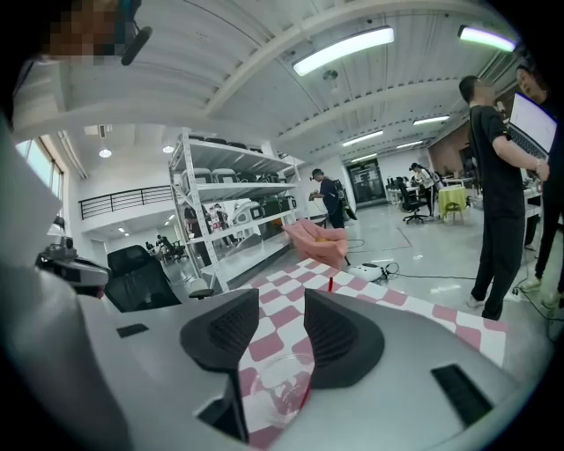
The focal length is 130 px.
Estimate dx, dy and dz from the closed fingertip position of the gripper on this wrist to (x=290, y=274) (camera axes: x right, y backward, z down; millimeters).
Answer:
(50, -507, 187)

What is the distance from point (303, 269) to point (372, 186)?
18.251ft

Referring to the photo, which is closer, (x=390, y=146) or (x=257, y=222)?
(x=257, y=222)

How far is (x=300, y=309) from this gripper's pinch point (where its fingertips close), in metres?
0.341

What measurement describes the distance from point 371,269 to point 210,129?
3.090 metres

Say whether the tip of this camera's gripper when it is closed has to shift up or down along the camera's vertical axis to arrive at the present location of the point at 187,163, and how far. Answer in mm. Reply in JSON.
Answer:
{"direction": "up", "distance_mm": 549}

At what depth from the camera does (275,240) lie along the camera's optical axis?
6.679 ft

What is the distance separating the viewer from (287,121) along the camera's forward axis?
8.075 feet

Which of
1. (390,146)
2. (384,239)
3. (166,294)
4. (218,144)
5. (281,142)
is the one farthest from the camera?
(390,146)

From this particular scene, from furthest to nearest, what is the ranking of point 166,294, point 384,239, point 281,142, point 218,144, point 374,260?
point 281,142 > point 384,239 > point 374,260 > point 218,144 > point 166,294

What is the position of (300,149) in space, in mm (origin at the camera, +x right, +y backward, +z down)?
(627, -4093, -2533)

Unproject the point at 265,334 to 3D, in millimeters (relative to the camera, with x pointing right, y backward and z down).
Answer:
(-43, -302, 302)

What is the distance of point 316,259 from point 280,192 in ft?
5.542

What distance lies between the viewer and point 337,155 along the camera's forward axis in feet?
14.961

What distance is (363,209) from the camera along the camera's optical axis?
4.780 m

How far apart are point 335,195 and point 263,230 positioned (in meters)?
1.567

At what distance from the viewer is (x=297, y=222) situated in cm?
197.9

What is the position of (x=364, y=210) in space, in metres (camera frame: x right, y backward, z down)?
(3.287, -4.746, -0.572)

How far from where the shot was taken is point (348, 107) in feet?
6.595

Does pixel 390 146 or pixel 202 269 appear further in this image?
pixel 390 146

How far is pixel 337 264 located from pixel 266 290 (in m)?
1.202

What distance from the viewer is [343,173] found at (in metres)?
4.576

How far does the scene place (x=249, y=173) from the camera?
164.2 cm

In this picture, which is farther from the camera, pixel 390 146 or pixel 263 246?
pixel 390 146

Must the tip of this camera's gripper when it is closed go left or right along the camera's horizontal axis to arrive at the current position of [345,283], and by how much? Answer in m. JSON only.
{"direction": "right", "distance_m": 0.235}

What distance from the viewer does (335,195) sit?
231.6 cm

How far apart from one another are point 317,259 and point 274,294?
3.669 feet
